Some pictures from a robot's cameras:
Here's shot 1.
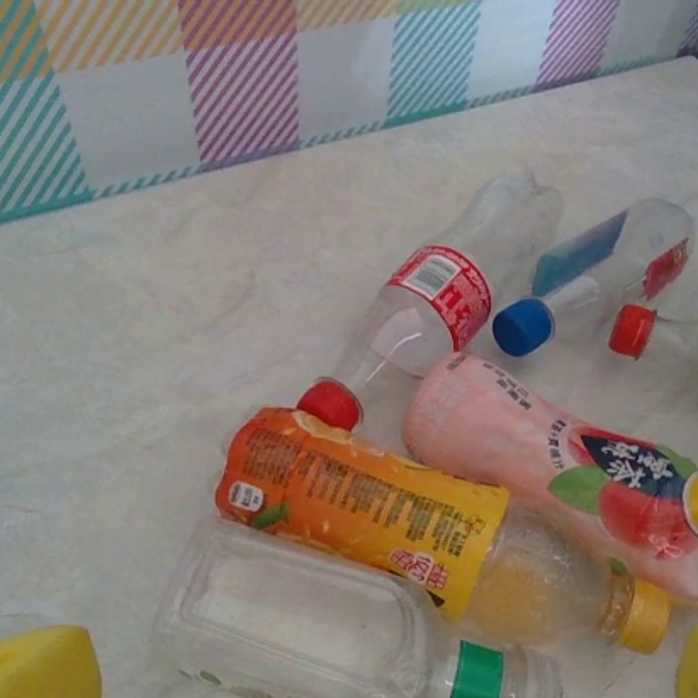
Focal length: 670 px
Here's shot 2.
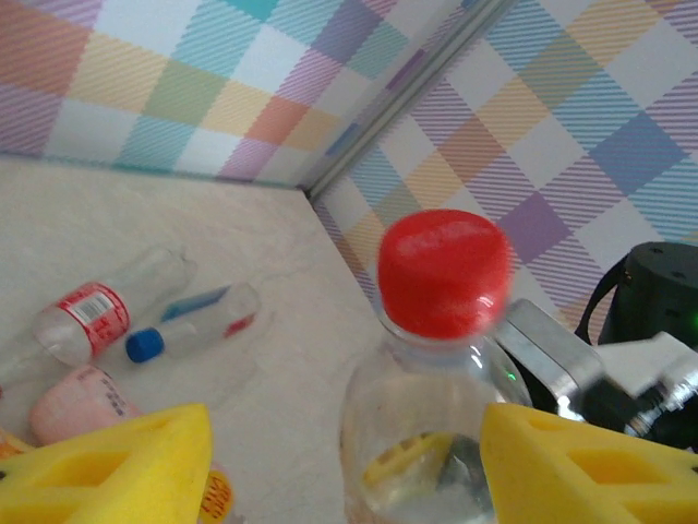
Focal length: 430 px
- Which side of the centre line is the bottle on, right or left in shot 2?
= left
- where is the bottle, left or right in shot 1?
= right
